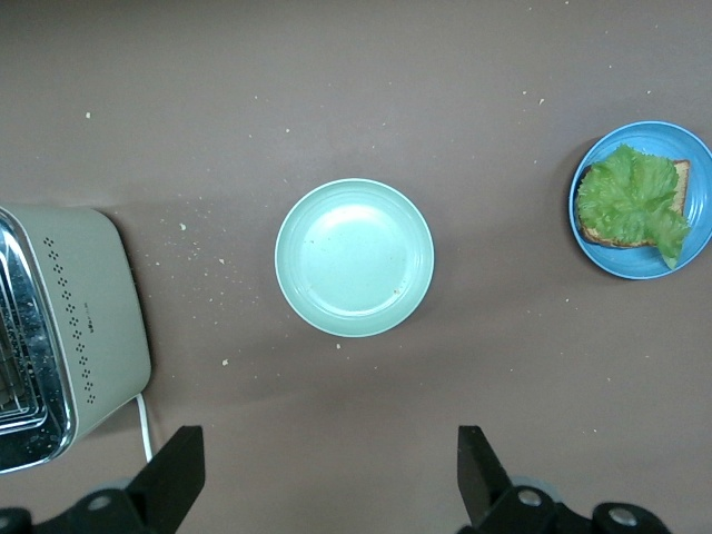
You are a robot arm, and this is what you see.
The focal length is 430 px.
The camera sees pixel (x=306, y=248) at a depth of 553 millimeters.
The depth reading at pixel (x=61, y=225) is 435 millimeters.
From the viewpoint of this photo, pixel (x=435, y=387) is 583 millimeters away.
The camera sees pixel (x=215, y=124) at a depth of 538 millimeters.
